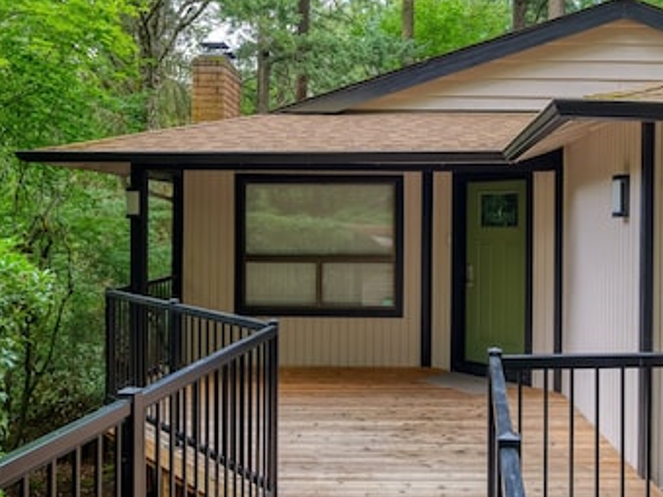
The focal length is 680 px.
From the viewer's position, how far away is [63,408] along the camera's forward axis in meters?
8.35

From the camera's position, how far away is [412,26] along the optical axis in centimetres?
1534

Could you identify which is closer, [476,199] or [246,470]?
[246,470]

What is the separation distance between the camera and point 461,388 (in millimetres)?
6331

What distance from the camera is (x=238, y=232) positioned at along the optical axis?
7.31 metres

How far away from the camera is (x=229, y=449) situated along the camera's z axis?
3.91 m

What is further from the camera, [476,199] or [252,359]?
[476,199]

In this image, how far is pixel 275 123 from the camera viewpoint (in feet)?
24.1

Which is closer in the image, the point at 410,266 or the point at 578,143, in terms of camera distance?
the point at 578,143

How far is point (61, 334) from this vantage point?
26.8ft

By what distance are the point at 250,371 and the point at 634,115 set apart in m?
2.41

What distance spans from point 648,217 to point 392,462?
2272mm

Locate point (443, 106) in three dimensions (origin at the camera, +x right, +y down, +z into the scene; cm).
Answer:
(126, -160, 750)

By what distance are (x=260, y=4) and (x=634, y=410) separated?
1146cm

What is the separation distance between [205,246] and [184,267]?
0.32 m

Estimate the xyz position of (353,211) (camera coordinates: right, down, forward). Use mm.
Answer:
(252, -391, 7131)

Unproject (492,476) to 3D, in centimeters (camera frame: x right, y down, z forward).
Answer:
(67, 94, 280)

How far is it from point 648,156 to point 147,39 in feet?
31.9

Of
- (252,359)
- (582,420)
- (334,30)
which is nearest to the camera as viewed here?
(252,359)

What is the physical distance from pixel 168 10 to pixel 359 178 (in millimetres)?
7660

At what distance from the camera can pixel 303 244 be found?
7.21 meters

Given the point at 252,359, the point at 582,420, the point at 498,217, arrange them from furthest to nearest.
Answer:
1. the point at 498,217
2. the point at 582,420
3. the point at 252,359

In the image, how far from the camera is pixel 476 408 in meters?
5.70
